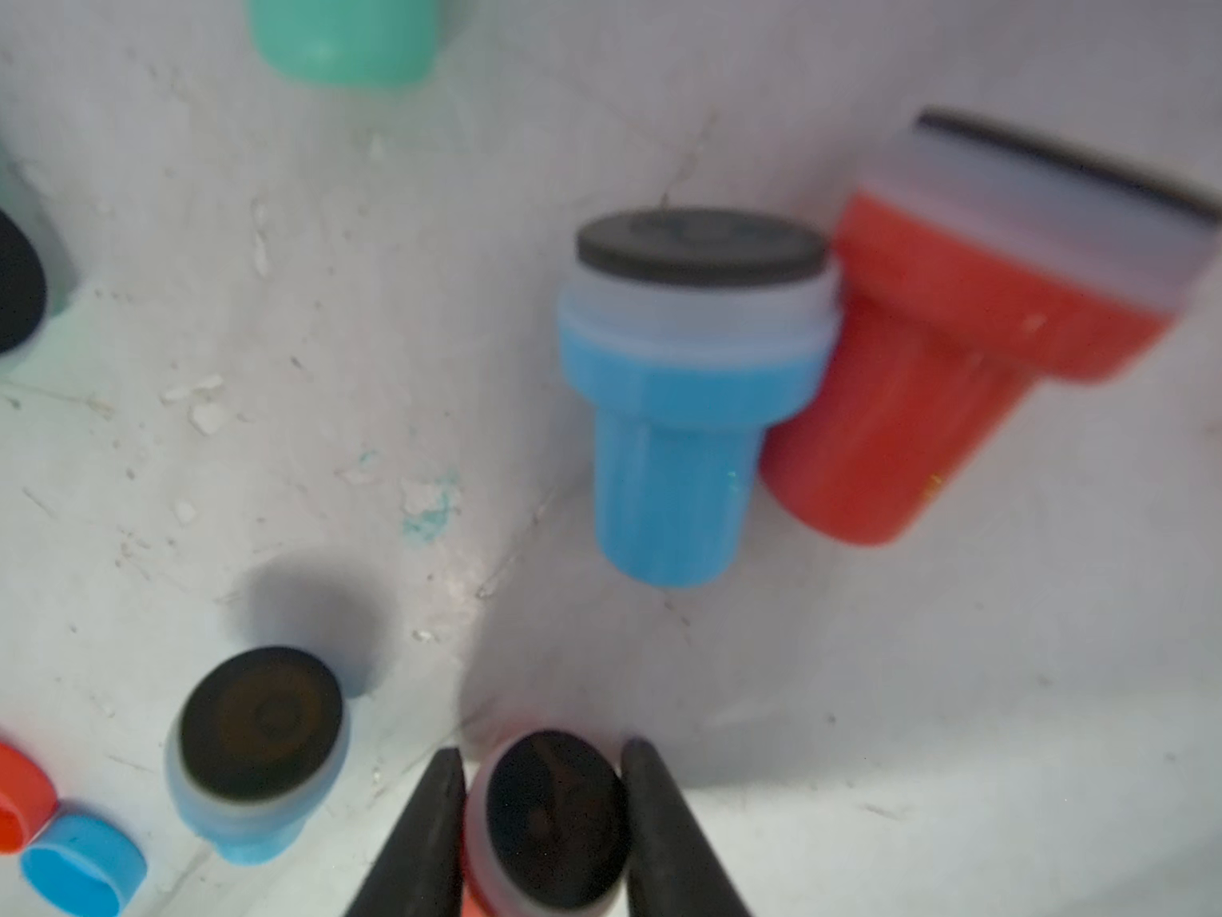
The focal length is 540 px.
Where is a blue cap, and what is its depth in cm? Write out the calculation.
Pixel: (83, 863)
Opposite edges: (42, 832), (127, 902)
Apparent size = sqrt((127 - 42)^2 + (902 - 832)^2) = 110 px
Actual size ≈ 2.5 cm
Depth = focal length * actual size / apparent size = 540 * 2.5 / 110 = 12.3 cm
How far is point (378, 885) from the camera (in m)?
0.066
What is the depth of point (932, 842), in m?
0.093
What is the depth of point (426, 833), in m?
0.074
